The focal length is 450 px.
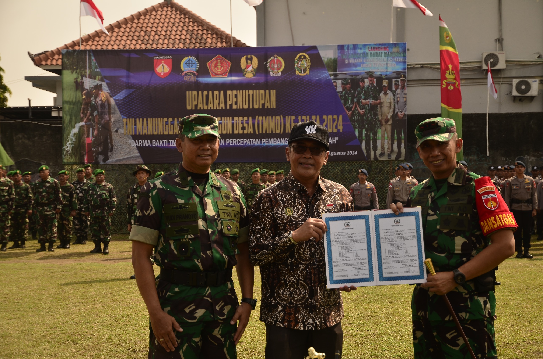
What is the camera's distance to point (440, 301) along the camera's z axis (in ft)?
9.09

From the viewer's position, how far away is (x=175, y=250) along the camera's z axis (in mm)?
2701

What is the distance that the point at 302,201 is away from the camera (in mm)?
2818

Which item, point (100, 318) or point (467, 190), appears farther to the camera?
point (100, 318)

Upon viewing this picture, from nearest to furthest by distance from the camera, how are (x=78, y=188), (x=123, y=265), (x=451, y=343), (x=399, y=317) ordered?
(x=451, y=343) → (x=399, y=317) → (x=123, y=265) → (x=78, y=188)

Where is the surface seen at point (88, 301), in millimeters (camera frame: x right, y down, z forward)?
(-2924, 1943, 7141)

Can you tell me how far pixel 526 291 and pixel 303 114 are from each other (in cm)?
1001

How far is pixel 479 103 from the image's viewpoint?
61.2 ft

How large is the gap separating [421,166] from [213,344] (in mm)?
14993

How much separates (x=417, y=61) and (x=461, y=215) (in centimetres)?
1809

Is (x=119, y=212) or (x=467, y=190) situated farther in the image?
(x=119, y=212)

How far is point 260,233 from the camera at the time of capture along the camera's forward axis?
2.76m

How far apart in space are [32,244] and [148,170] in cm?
819

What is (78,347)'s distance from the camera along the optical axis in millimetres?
4984

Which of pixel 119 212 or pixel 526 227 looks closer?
pixel 526 227

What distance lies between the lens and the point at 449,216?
278cm

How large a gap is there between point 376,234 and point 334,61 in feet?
45.2

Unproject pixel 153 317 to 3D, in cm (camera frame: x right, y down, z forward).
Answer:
(-69, 80, 261)

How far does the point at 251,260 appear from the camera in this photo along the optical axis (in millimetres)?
2814

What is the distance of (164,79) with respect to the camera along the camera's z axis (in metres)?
16.0

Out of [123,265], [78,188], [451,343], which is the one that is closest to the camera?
[451,343]

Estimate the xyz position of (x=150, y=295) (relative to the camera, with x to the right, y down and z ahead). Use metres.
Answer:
(-0.71, 0.69, 2.63)

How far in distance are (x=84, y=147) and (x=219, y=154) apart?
188 inches
